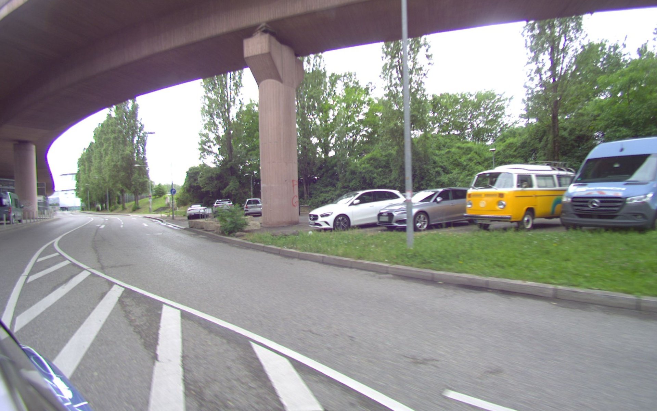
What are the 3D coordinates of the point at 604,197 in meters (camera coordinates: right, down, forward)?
(6.84, -0.16, 8.30)

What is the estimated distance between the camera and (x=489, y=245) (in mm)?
7929

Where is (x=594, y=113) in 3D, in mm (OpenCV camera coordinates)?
(22253, -7226, 28022)

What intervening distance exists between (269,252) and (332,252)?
2.32 m

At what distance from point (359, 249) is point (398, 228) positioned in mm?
2939

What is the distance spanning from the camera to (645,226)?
26.0ft

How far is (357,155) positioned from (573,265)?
31820 mm

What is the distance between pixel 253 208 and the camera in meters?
28.1

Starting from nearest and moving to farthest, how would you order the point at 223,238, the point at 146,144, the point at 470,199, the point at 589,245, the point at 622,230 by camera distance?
the point at 589,245 < the point at 622,230 < the point at 470,199 < the point at 223,238 < the point at 146,144

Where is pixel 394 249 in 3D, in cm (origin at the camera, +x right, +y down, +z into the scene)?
(173, 106, 827)

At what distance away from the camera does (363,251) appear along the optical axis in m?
8.66

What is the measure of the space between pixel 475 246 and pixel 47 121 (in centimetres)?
3974

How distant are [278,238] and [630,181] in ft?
32.4

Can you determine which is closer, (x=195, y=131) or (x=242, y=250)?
(x=242, y=250)

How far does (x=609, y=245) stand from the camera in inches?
283

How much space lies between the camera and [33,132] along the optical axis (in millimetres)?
36912

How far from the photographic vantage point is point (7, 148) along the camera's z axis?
147ft

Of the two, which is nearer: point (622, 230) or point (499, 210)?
point (622, 230)

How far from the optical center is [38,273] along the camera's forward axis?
757 cm

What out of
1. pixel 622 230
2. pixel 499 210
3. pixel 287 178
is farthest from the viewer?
pixel 287 178

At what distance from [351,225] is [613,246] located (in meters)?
8.63

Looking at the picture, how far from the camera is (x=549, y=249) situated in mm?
7287

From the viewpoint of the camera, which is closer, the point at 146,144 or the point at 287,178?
the point at 287,178
